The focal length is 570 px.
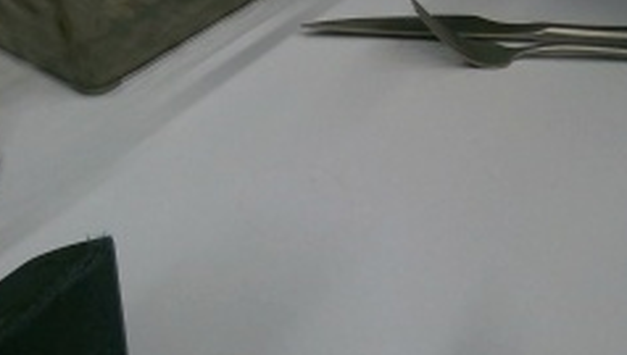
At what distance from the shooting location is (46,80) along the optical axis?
242 millimetres

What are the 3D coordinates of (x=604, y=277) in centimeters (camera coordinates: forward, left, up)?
(18.9, -10.1, -3.4)

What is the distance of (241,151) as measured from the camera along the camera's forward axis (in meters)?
0.222

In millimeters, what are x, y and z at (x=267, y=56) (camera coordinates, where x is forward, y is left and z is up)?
(268, 20, 55)

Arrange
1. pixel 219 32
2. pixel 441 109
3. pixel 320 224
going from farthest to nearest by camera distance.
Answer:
pixel 219 32 → pixel 441 109 → pixel 320 224

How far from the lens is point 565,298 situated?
0.182 metres

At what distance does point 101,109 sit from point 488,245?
0.516 feet

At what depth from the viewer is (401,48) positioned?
0.283 m

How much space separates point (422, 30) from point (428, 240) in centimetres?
13.6

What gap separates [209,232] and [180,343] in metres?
0.041

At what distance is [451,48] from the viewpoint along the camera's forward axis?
280 millimetres

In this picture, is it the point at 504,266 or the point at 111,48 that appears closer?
the point at 504,266

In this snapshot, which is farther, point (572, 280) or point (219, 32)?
point (219, 32)

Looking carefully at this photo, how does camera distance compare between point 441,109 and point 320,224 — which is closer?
point 320,224

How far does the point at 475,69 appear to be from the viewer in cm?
27.6

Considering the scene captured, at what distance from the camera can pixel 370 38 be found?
0.940 ft

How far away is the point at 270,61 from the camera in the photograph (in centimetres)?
26.6

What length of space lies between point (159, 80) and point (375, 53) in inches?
3.94

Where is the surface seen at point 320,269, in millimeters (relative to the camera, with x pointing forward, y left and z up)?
(184, -2, -30)

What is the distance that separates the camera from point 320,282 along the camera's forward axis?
0.180 meters

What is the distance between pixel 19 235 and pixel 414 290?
12.7 cm

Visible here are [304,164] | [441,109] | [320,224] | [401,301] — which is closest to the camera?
[401,301]

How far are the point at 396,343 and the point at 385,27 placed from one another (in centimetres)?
17.5
